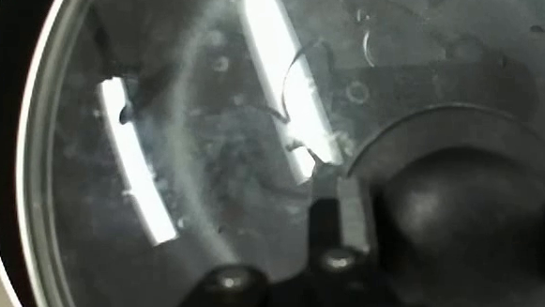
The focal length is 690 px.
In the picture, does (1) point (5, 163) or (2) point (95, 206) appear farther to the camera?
(1) point (5, 163)

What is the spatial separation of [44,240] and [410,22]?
0.485ft

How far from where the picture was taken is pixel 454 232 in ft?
0.510

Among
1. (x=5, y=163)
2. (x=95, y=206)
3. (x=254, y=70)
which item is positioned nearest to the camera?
(x=254, y=70)

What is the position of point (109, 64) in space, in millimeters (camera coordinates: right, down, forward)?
(-56, -31, 244)

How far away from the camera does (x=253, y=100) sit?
0.753ft

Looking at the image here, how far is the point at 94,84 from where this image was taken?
0.246 metres

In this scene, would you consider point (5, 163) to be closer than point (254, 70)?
No

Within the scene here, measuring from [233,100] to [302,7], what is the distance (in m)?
0.039

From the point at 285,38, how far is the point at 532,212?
10.1 centimetres

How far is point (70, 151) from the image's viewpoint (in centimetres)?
25.0

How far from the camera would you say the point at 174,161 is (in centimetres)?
24.3

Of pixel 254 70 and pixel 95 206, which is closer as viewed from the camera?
pixel 254 70

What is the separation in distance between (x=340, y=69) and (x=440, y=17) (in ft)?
0.115

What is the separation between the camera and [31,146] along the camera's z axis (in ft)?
0.813

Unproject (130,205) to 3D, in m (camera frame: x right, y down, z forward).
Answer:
(-0.049, 0.018, 0.249)

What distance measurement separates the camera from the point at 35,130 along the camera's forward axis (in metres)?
0.247

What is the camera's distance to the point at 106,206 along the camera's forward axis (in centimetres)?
25.1

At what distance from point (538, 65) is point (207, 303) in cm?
14.0

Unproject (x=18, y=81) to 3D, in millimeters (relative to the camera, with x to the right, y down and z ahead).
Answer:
(-96, -28, 272)

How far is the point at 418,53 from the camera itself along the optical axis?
21.2cm

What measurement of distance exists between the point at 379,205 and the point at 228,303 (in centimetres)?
6.4

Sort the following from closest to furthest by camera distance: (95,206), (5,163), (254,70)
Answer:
(254,70), (95,206), (5,163)
